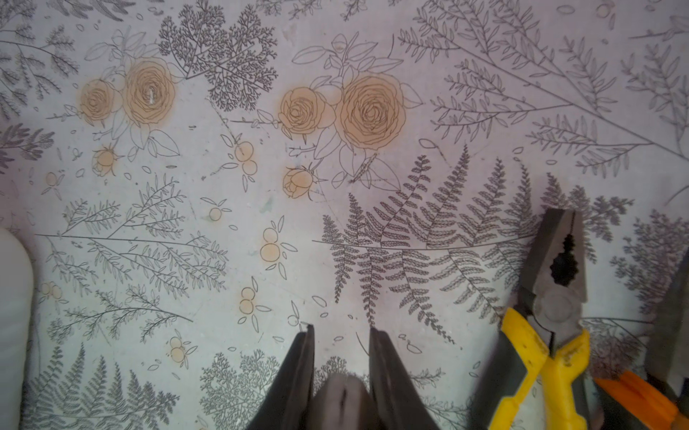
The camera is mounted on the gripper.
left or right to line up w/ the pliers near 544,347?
Right
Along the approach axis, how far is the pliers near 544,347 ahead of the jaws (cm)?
1.4 centimetres
